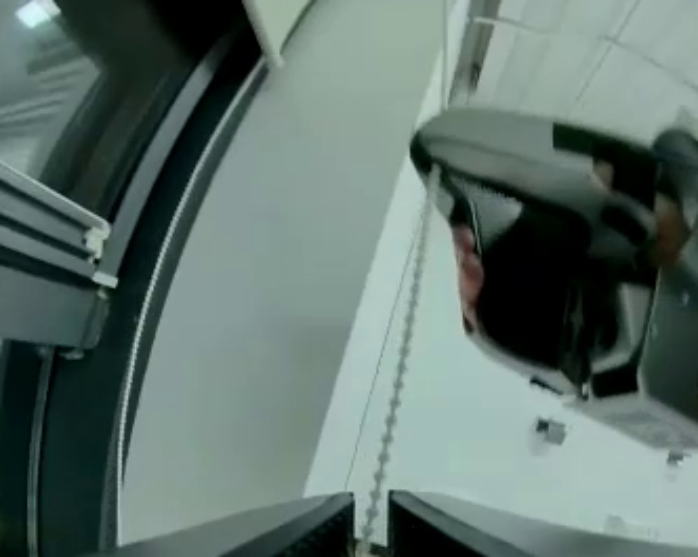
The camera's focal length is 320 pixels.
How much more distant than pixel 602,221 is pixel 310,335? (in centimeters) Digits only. 21.3
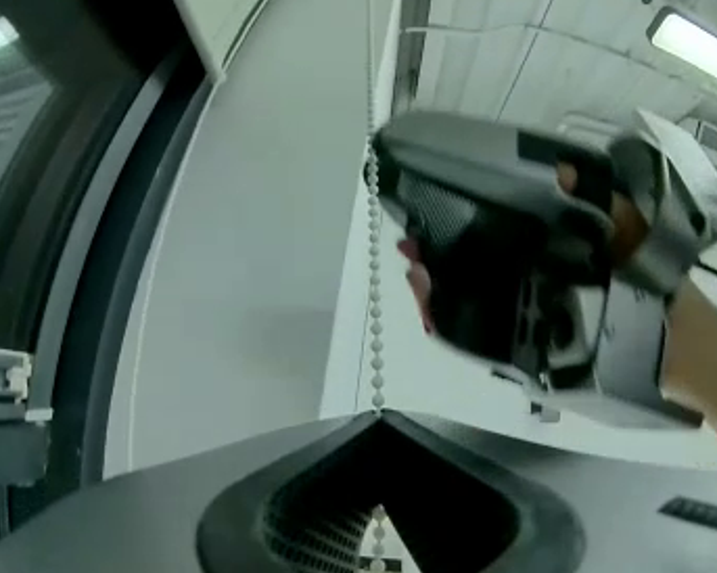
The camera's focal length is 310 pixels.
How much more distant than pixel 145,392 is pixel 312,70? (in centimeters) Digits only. 8.9
